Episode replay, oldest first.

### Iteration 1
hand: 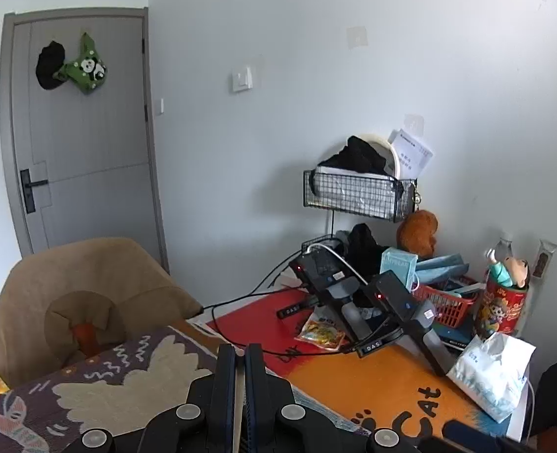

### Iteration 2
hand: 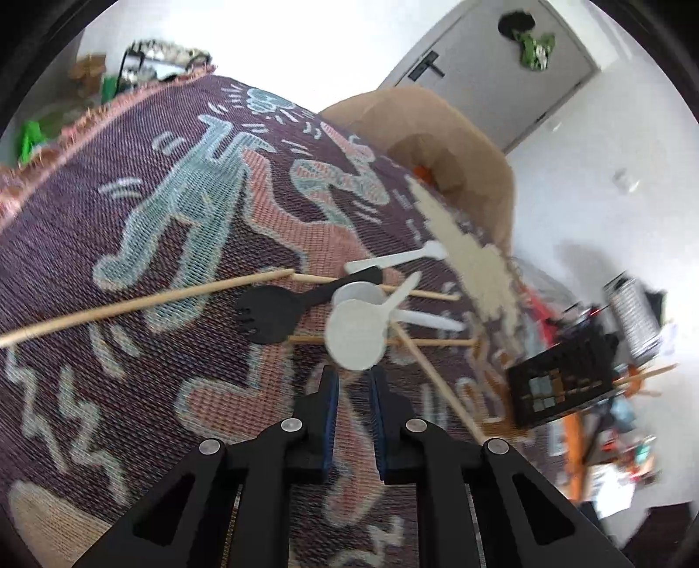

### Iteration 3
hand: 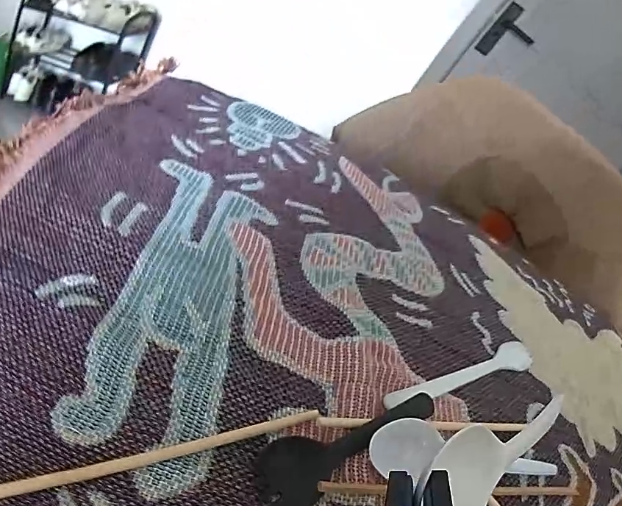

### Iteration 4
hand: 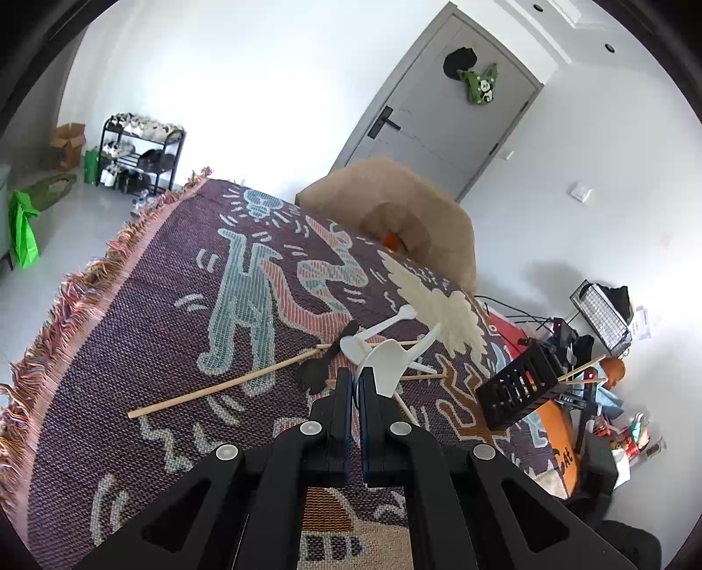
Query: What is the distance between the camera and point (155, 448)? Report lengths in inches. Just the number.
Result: 5.0
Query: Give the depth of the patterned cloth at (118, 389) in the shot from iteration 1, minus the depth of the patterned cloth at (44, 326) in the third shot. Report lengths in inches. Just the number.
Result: 7.9
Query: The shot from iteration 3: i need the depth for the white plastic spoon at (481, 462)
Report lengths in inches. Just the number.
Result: 5.1
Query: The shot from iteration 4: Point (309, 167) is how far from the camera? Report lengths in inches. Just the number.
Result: 59.8
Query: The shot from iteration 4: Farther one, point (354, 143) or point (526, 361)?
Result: point (354, 143)
